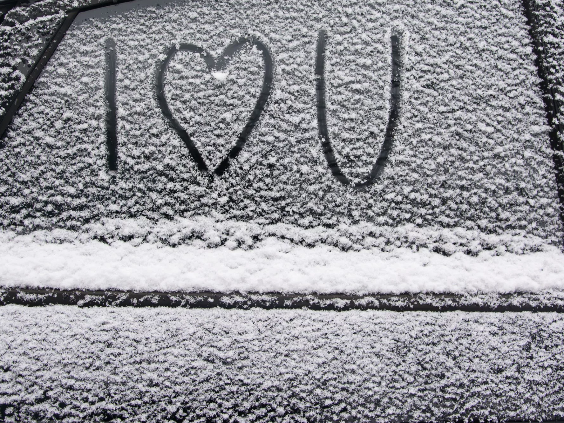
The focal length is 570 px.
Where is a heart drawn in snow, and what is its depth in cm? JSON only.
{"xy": [212, 100], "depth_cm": 71.0}
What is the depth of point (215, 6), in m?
0.760
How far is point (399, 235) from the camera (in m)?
0.688
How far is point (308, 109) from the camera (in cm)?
71.0
